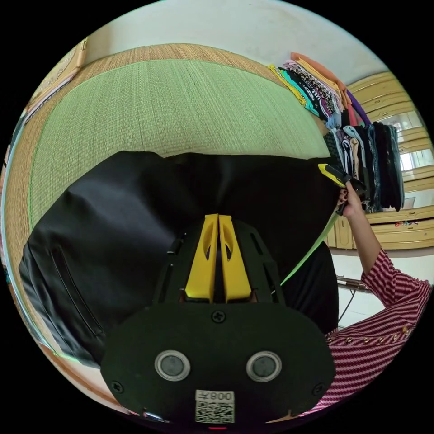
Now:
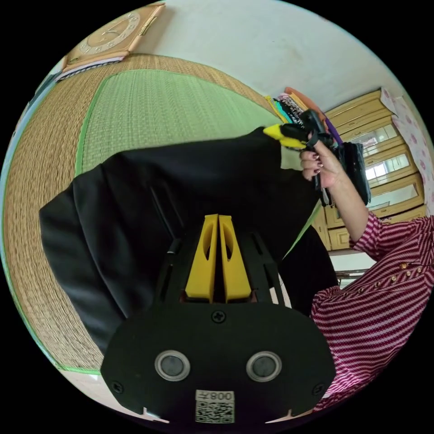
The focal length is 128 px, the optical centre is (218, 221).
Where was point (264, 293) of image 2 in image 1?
on the gripper
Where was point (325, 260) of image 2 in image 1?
[331, 300]
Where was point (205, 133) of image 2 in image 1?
[120, 137]
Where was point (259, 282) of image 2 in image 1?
on the gripper
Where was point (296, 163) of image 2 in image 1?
[311, 148]
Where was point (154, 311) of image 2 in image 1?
on the gripper
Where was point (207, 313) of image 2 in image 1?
on the gripper
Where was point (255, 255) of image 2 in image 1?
on the gripper
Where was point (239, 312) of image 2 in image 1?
on the gripper
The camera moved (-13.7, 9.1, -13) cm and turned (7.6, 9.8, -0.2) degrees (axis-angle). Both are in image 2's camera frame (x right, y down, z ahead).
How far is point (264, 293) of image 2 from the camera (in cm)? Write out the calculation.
Match in image 1: it moves with the camera, so can't triangulate
Estimated depth ≈ 6.1 cm
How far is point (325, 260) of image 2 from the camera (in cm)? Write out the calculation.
Match in image 1: (331, 300)
Lens distortion: too large to triangulate
Estimated depth ≈ 35.8 cm
